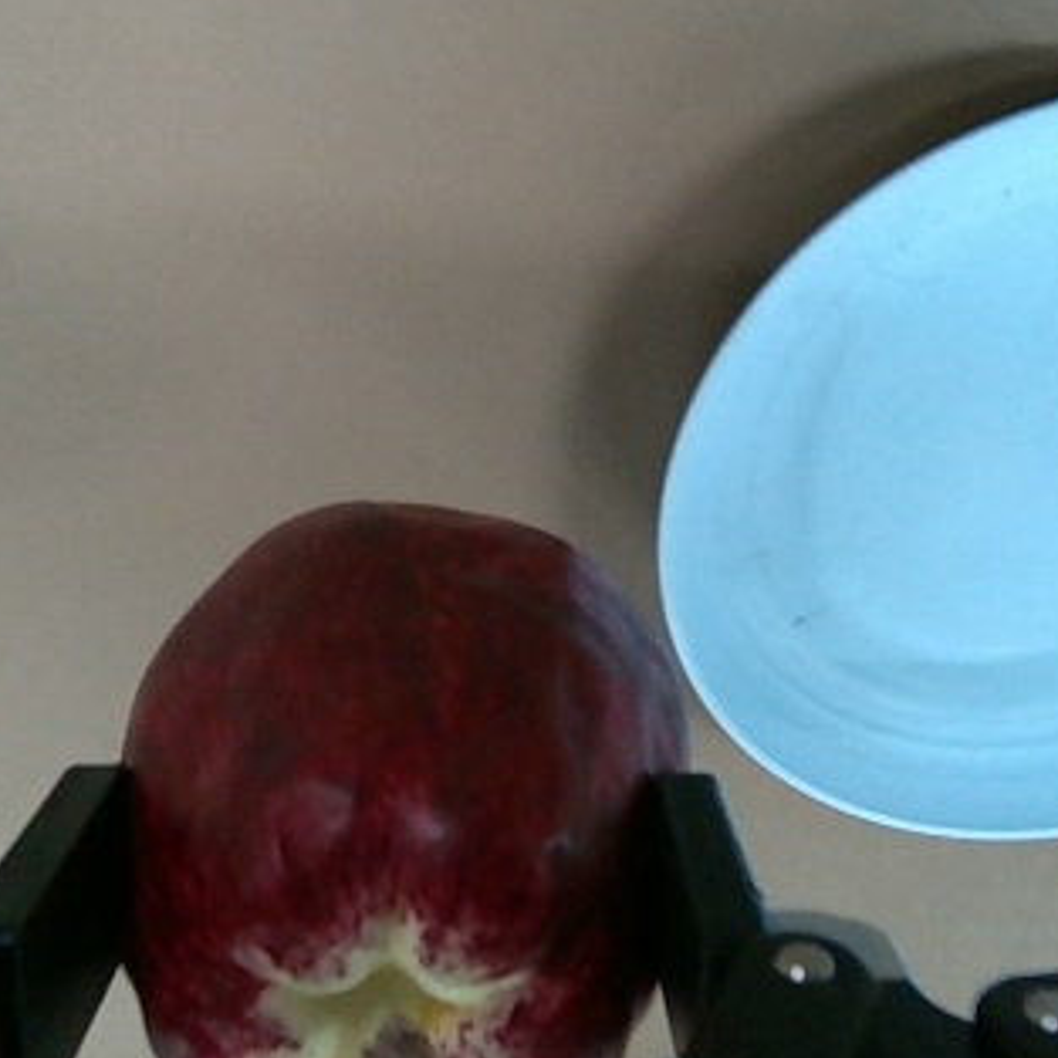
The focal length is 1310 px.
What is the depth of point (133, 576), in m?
0.330
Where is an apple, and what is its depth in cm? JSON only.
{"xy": [403, 725], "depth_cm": 12.7}
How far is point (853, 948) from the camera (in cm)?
11.5
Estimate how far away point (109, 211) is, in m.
0.285
